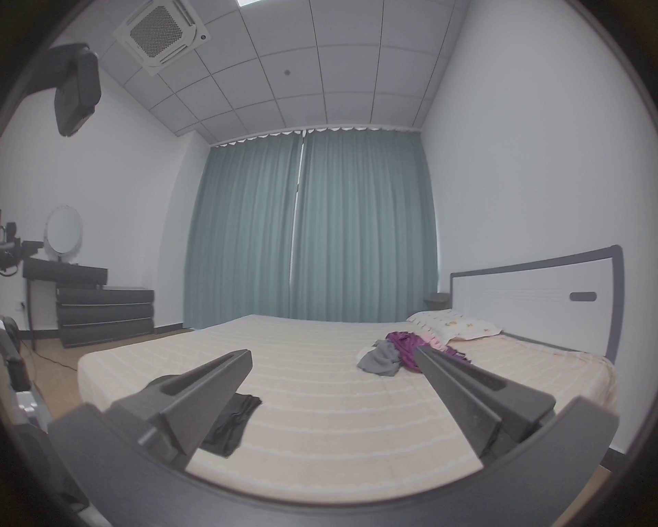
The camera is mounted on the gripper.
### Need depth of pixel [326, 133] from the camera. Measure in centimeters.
218.6 cm

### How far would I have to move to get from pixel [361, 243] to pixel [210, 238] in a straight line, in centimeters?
200.6 cm

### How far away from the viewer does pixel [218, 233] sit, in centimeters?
215.6 cm

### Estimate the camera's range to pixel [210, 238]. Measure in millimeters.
2158 mm

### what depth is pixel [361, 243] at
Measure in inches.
77.4 in

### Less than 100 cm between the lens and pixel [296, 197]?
no

